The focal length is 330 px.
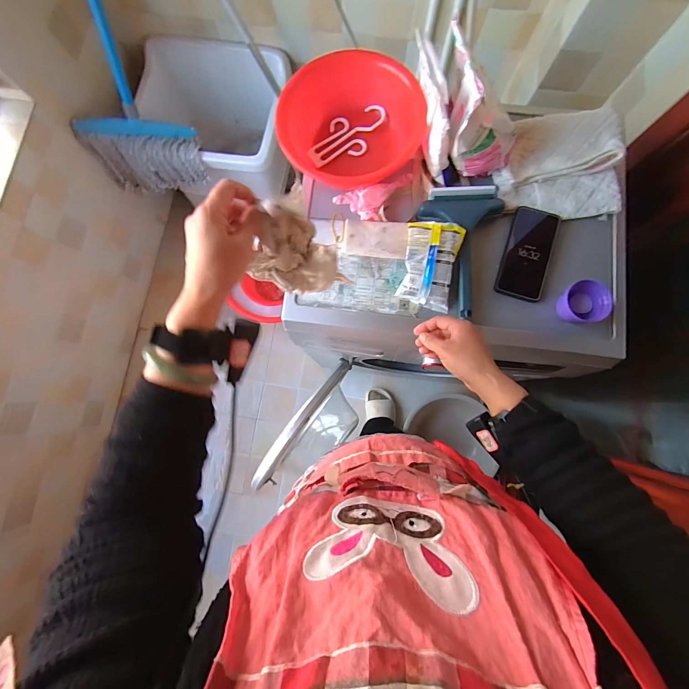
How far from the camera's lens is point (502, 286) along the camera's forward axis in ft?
1.949

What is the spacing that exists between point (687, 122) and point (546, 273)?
0.362m

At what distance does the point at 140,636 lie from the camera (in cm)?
20.4

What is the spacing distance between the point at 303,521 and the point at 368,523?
0.184ft

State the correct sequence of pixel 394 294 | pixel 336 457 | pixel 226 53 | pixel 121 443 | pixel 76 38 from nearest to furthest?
pixel 121 443 < pixel 336 457 < pixel 394 294 < pixel 76 38 < pixel 226 53

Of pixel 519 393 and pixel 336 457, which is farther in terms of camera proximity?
pixel 336 457

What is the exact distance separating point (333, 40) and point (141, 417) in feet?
3.919

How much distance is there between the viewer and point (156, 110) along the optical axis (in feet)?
4.026

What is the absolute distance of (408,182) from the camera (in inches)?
24.25

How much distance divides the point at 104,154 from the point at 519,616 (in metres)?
1.506

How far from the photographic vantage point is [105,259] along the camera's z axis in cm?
127.5

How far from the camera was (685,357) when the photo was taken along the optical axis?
0.956 m

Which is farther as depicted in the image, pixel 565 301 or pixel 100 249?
pixel 100 249

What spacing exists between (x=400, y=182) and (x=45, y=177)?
107.6 cm

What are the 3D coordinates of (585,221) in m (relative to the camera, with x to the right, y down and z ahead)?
(0.445, -0.227, 0.615)

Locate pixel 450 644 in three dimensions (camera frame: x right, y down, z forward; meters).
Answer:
(0.059, 0.167, 0.186)

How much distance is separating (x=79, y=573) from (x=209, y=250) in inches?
10.60

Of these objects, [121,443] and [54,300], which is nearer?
[121,443]

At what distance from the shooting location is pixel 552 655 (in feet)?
0.611

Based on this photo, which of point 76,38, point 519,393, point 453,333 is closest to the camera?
point 519,393

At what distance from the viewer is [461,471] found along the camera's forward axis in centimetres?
45.3

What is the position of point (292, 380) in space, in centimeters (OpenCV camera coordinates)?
(-22.2, 15.6, 143.2)

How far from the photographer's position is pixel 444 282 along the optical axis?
0.569 m
